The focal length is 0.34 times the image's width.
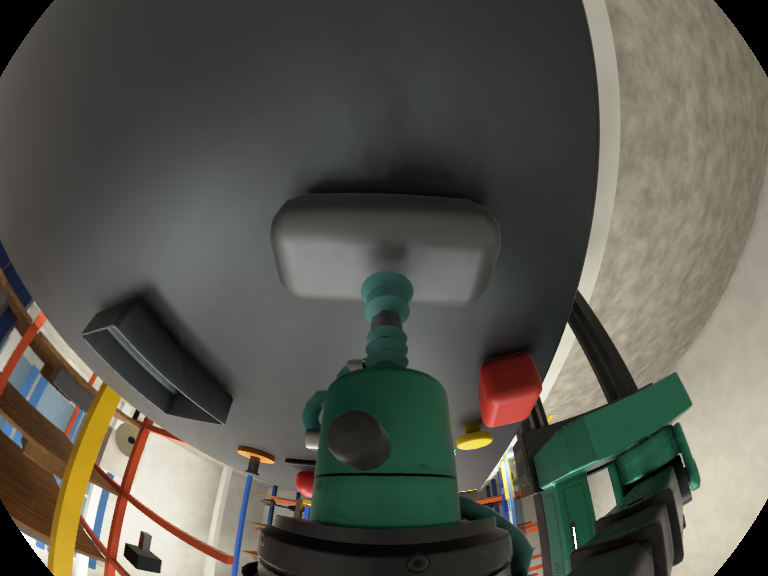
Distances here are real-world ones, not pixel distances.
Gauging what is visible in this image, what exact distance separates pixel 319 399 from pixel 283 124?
14.2 cm

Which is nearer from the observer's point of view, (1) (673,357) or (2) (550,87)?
(2) (550,87)

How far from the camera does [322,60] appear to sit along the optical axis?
0.101m

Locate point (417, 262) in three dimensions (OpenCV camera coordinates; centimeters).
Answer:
(1.7, -1.3, 13.0)

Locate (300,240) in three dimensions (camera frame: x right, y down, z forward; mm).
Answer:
(-41, -23, 124)

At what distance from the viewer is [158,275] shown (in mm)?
192

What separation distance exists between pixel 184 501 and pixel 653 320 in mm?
11101

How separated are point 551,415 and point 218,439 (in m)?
3.387

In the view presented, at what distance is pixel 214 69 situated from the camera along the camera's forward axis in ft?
0.311

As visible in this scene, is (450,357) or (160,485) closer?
(450,357)

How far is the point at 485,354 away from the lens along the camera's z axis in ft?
0.829

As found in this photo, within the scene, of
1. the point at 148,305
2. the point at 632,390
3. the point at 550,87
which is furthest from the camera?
the point at 632,390

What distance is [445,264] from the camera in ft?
0.428

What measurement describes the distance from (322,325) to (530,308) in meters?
0.187

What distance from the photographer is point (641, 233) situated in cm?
100.6

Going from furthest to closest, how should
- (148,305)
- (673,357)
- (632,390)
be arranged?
(673,357), (632,390), (148,305)

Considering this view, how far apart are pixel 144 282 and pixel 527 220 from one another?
0.357 metres

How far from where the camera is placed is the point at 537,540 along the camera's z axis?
482.4 centimetres

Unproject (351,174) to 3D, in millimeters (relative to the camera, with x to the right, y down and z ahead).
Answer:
(-19, -67, 145)

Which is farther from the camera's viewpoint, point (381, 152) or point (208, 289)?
point (208, 289)

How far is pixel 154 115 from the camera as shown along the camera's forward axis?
10.4cm

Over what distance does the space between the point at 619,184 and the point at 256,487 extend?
12979 mm

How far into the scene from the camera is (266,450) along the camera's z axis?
0.544 meters
